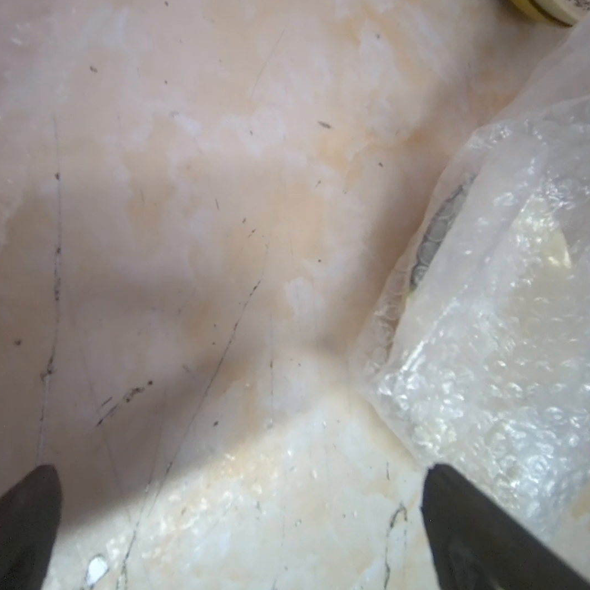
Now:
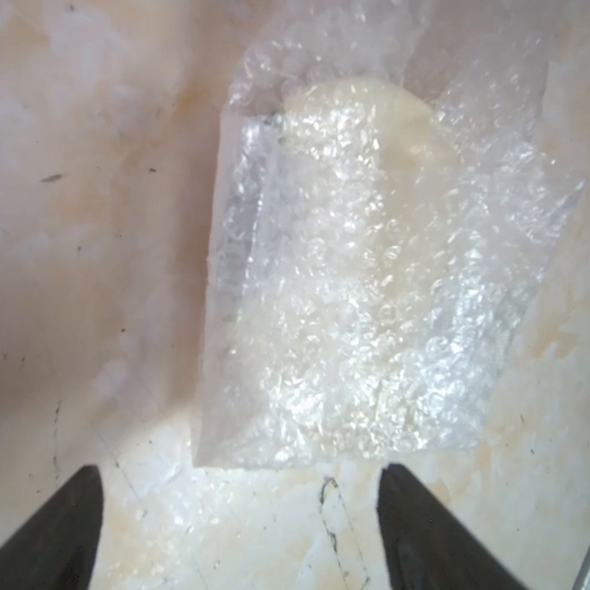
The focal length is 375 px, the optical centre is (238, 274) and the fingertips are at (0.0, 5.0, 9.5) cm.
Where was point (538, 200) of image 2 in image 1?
out of view
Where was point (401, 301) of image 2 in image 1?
[532, 364]
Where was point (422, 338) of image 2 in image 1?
[542, 403]
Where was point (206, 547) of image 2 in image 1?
[298, 497]
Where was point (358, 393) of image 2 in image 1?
[481, 419]
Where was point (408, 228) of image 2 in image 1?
[551, 309]
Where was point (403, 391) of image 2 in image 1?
[514, 442]
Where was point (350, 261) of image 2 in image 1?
[503, 310]
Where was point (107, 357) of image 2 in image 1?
[301, 273]
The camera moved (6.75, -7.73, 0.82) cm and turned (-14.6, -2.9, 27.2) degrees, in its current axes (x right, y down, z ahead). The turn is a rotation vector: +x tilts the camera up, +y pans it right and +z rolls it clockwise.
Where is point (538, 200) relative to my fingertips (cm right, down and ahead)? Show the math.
In image 1: out of view, so can't triangulate
Estimated depth: about 14.5 cm
Right of the camera: about 11.6 cm
Down from the camera: about -2.7 cm
Offset = (right, down, depth) - fingertips = (11.6, -2.7, 14.5) - (0.0, 5.0, 9.5) = (11.6, -7.7, 5.0) cm
Between the fingers? no
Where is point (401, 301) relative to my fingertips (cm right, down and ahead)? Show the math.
In image 1: (532, 364)
Lens distortion: small
Corrected for the turn = (532, 364) rotated by (14.6, 2.9, -27.2) degrees = (556, 115)
Disparity in y = 115 - 301 = -186 px
Pixels from centre = 115 - 274 = -159 px
Depth = (focal length * move down - pixels from centre * move ahead) / disparity = (375 * (-7.73) - (-159) * 0.82) / (-186) = (-2898.75 - (-130.38)) / (-186) = -2768.37 / (-186) = 14.9 cm
Right of the camera = (x - centre x) * depth / focal length = (401 - 238) * 14.9 / 375 = 6.5 cm
Down from the camera = (y - centre y) * depth / focal length = (301 - 274) * 14.9 / 375 = 1.1 cm
Offset = (right, down, depth) - fingertips = (6.5, 1.1, 14.9) - (0.0, 5.0, 9.5) = (6.5, -3.9, 5.4) cm
Between the fingers? no
